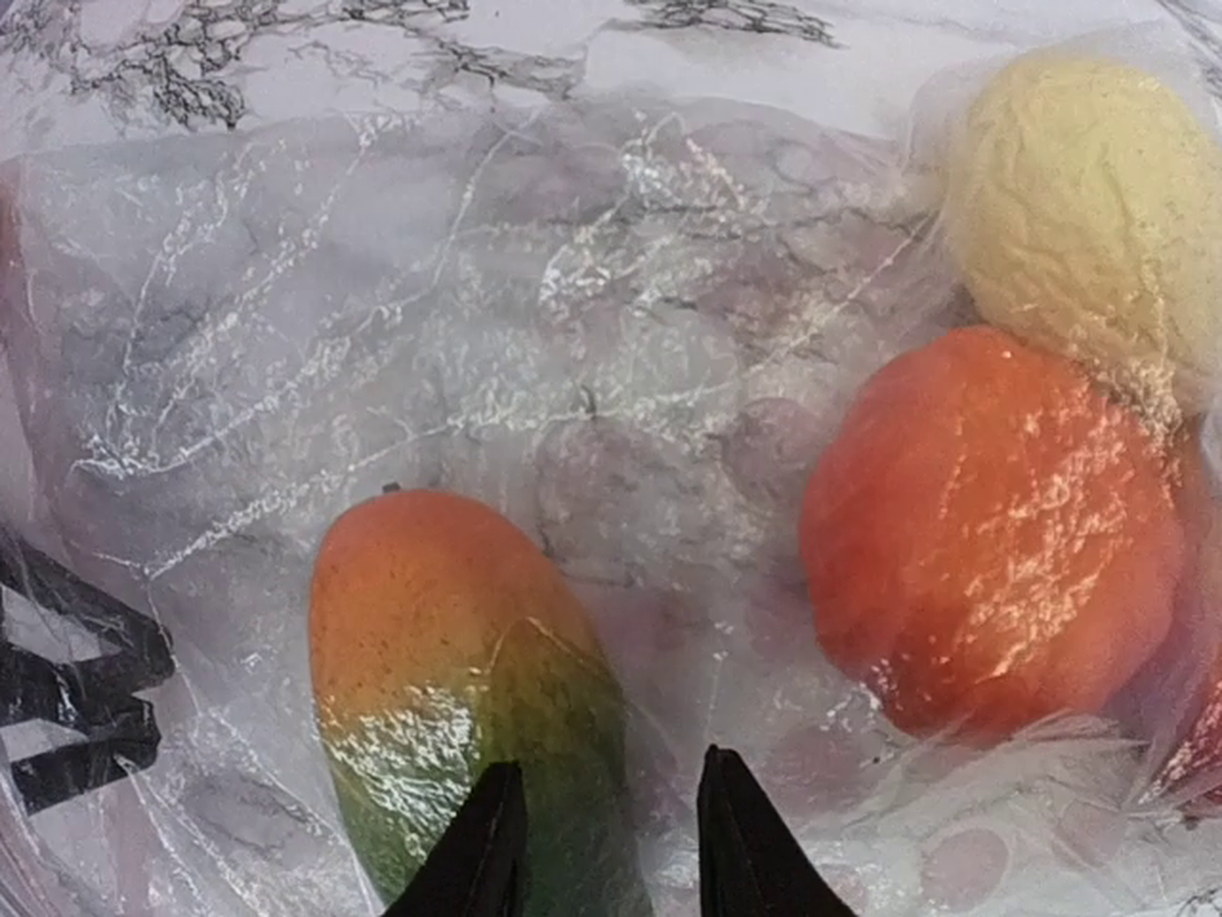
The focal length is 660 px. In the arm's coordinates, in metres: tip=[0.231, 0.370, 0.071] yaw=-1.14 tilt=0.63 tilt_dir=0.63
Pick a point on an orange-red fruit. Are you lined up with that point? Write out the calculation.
Orange-red fruit: at (995, 539)
Where the gripper would land if lowered vertically: (626, 740)
Error right in the image: about 0.064 m
Error up in the image: about 0.037 m
Image right, in the arm's axes = (cos(yaw), sin(yaw)) = (cos(-1.14), sin(-1.14)) = (0.418, -0.909)
Image up, in the arm's axes = (-sin(yaw), cos(yaw)) = (0.909, 0.418)
Move = error right * image right + error up * image up = 0.064 * (0.418, -0.909) + 0.037 * (0.909, 0.418) = (0.060, -0.043) m
Goal = tip + move = (0.231, 0.370) + (0.060, -0.043) = (0.291, 0.327) m
Distance to move = sqrt(0.060^2 + (-0.043)^2) = 0.074 m
Lined up (within 0.02 m)? 0.074 >= 0.02, so no
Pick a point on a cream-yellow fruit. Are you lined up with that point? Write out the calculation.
Cream-yellow fruit: at (1083, 176)
Where the gripper would land if lowered vertically: (626, 740)
Error right in the image: about 0.092 m
Error up in the image: about 0.102 m
Image right, in the arm's axes = (cos(yaw), sin(yaw)) = (cos(-1.14), sin(-1.14)) = (0.418, -0.909)
Image up, in the arm's axes = (-sin(yaw), cos(yaw)) = (0.909, 0.418)
Move = error right * image right + error up * image up = 0.092 * (0.418, -0.909) + 0.102 * (0.909, 0.418) = (0.131, -0.041) m
Goal = tip + move = (0.231, 0.370) + (0.131, -0.041) = (0.362, 0.329) m
Distance to move = sqrt(0.131^2 + (-0.041)^2) = 0.137 m
Lined up (within 0.02 m)? 0.137 >= 0.02, so no
